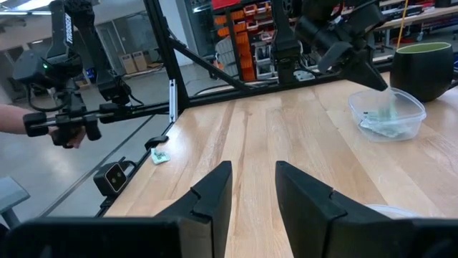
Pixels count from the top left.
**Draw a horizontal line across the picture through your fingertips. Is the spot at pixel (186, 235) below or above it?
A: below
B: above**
A

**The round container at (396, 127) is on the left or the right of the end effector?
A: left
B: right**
B

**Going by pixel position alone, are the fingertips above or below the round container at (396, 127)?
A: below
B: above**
A

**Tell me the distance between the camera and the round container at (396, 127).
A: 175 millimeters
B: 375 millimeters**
B

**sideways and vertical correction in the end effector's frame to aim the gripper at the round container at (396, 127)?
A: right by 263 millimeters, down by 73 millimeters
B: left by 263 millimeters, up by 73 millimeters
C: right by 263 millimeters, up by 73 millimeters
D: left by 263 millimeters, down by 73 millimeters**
A

